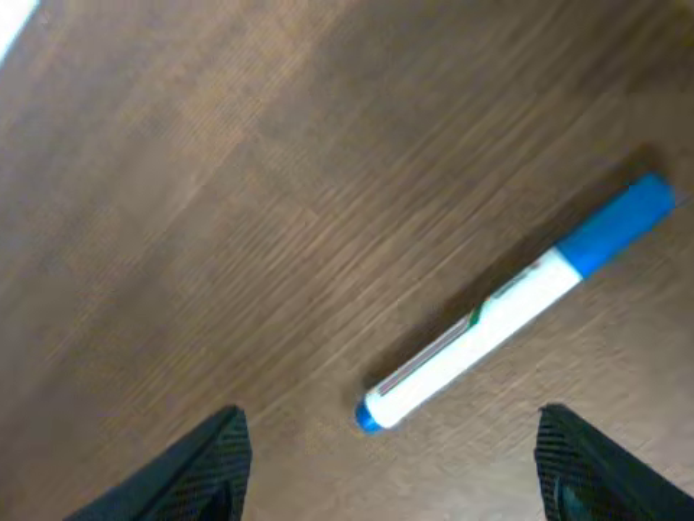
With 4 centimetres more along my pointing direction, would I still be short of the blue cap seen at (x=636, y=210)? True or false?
true
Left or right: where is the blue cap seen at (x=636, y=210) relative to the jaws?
right
